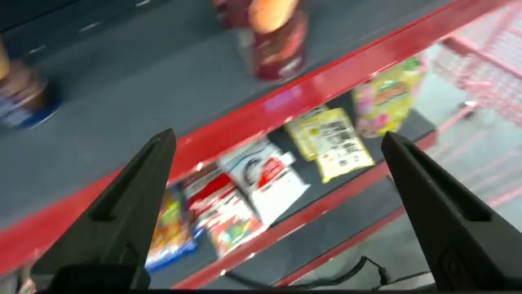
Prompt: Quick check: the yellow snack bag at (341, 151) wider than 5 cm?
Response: Yes

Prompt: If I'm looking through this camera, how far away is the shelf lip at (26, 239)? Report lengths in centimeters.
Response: 27 cm

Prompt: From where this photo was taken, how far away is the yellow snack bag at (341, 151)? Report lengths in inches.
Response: 27 in

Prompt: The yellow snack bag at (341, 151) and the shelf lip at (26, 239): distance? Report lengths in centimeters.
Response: 61 cm

